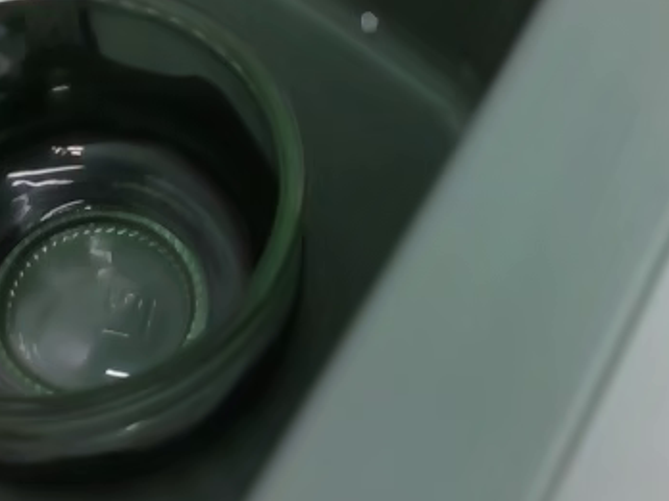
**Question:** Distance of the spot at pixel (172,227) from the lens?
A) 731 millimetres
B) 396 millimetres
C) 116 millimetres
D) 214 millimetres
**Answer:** D

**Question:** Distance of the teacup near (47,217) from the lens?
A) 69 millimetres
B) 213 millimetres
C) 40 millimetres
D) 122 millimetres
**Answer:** B

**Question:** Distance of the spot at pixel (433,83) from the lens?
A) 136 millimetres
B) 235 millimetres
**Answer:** B

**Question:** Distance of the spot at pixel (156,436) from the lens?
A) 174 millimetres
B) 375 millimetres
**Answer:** A

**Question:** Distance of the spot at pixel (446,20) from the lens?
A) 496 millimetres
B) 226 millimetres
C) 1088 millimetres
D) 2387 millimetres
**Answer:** B

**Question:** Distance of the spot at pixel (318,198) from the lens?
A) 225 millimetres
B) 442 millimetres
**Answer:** A

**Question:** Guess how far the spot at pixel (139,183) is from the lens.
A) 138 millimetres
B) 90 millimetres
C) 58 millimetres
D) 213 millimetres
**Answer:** D

